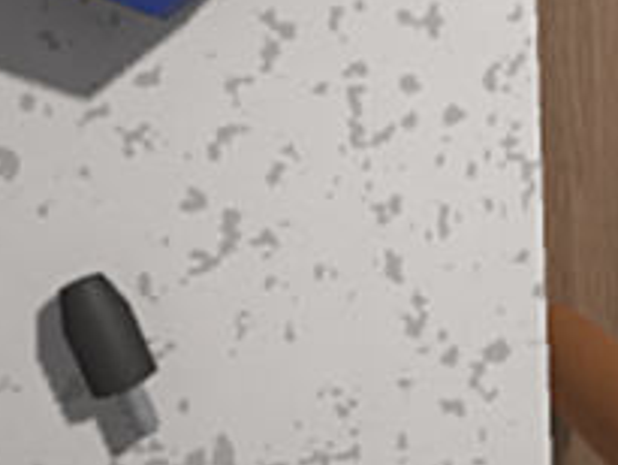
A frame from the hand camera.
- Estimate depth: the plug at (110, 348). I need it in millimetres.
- It's roughly 160 millimetres from the lens.
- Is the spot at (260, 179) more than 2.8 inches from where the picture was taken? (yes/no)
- Yes
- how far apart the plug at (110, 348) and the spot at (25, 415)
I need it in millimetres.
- That's roughly 26 millimetres.
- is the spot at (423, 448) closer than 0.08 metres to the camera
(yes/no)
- No
